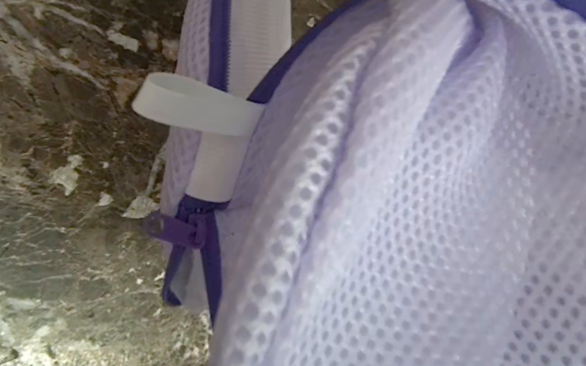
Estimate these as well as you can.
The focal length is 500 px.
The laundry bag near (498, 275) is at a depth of 115 mm.
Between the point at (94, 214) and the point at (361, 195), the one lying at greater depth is the point at (94, 214).
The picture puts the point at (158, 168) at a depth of 272 mm.
